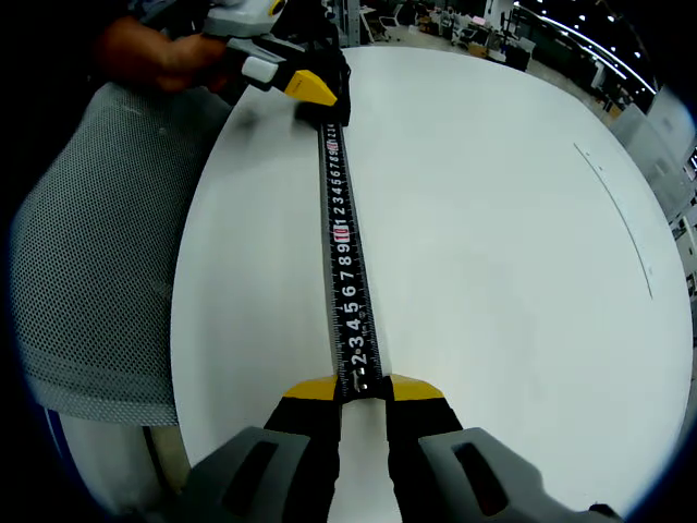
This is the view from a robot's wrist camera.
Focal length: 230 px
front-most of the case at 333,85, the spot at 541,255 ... the spot at 541,255
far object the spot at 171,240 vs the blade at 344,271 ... the spot at 171,240
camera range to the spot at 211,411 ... 11.9 centimeters
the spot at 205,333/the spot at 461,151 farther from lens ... the spot at 461,151
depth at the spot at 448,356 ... 13.1 centimeters
